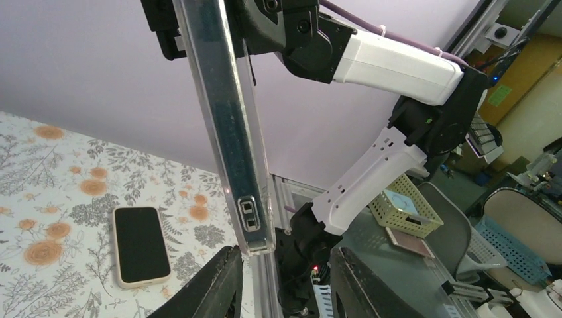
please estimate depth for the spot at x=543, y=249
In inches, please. 50.2
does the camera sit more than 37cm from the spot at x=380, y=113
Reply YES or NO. YES
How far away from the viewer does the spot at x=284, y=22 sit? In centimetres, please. 17.2
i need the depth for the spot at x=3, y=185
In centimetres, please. 44.6
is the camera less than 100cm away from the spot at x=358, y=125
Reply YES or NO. YES
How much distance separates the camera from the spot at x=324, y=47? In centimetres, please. 26.3
